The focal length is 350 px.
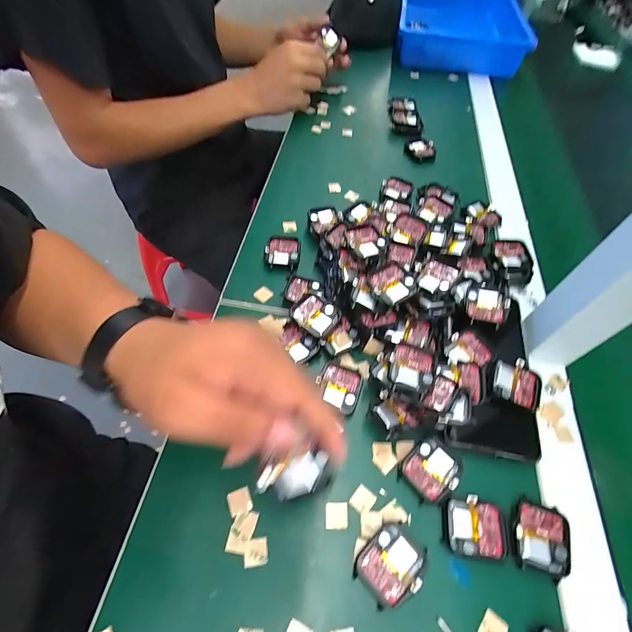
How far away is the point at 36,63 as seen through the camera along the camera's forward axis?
0.432 m

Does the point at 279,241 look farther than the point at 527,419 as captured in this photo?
Yes

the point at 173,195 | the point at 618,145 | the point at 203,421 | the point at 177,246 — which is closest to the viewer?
the point at 203,421

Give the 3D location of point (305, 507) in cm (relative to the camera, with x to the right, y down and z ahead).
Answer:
(-0.8, 14.2, 26.0)

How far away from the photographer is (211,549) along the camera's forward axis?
244 mm

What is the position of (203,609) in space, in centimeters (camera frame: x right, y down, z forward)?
(-7.2, 18.9, 22.6)

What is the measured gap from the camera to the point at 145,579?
0.232 m

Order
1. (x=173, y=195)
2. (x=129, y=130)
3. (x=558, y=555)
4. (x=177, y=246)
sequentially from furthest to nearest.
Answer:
(x=177, y=246)
(x=173, y=195)
(x=129, y=130)
(x=558, y=555)

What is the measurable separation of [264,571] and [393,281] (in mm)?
246

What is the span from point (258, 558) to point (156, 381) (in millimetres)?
152

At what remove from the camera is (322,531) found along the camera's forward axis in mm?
253

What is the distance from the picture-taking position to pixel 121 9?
45.5cm

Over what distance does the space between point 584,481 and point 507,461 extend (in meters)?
0.069

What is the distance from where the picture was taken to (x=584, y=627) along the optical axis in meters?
0.222

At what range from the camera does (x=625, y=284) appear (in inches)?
9.42

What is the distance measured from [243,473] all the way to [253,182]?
0.560 m

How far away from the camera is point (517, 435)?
28.4 centimetres

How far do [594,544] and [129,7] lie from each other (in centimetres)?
75.7

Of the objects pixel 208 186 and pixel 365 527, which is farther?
pixel 208 186

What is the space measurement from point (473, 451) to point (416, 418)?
5.1 cm

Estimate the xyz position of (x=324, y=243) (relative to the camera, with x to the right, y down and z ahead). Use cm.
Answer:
(0.9, -7.8, 37.8)

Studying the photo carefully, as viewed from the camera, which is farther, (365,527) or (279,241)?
(279,241)

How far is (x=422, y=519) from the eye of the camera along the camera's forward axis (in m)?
0.258
